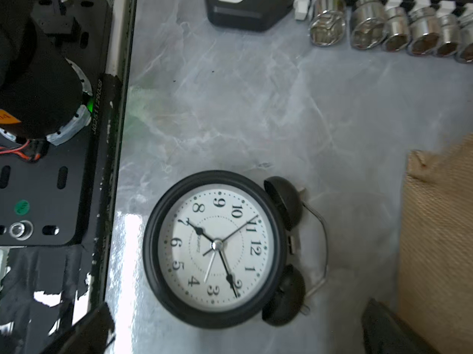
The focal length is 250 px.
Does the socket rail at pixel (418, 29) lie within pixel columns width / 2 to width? yes
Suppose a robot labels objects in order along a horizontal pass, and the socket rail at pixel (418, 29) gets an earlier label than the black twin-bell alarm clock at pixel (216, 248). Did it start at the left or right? right
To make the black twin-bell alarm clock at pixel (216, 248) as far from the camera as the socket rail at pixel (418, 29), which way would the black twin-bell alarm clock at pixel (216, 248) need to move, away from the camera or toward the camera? away from the camera
